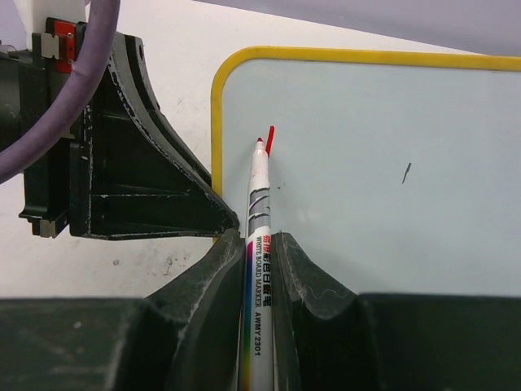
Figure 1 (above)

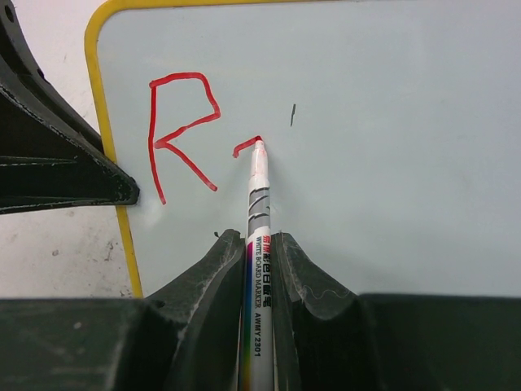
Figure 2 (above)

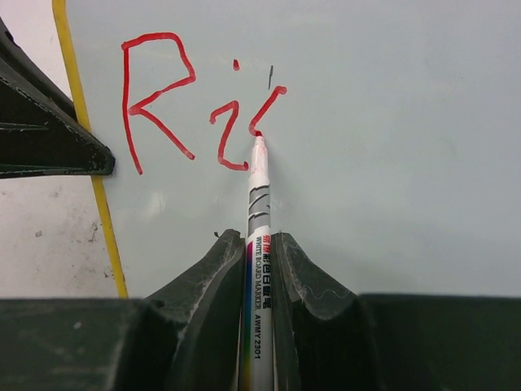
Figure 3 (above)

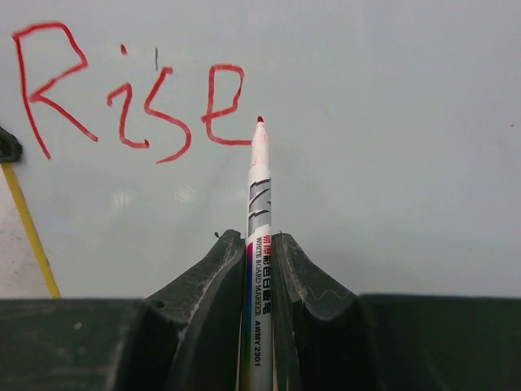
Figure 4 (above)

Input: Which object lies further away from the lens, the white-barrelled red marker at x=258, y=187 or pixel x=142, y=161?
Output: Pixel x=142, y=161, by depth.
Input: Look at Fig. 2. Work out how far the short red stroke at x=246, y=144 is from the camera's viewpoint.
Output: Depth: 18.5 cm.
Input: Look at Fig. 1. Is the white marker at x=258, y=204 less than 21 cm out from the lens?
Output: yes
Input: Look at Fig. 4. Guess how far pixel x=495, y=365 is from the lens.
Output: It's 2.8 cm away.
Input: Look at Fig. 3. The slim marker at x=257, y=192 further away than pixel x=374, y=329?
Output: yes
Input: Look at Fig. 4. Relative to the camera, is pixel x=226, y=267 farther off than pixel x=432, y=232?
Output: no
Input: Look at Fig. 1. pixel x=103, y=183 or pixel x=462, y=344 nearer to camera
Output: Pixel x=462, y=344 sits closer.
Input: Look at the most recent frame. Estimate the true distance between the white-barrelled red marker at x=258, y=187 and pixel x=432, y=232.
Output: Around 14.2 cm.
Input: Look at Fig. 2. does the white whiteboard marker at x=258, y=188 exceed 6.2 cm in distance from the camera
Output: yes
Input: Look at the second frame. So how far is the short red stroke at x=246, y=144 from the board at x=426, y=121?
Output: ~9.0 cm
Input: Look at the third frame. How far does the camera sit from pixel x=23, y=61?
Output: It's roughly 17.8 cm from the lens.
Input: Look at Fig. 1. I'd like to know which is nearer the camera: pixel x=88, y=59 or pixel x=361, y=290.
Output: That would be pixel x=88, y=59.
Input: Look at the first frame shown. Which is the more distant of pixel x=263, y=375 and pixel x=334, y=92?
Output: Pixel x=334, y=92 is farther.
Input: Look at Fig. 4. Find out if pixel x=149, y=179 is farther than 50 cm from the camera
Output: no
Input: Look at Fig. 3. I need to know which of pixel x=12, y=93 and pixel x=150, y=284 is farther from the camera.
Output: Pixel x=150, y=284, it's more distant.
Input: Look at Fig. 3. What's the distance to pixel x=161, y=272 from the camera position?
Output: I'd say 22.1 cm.
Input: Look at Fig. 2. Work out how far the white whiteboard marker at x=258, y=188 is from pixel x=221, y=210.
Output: About 5.5 cm.
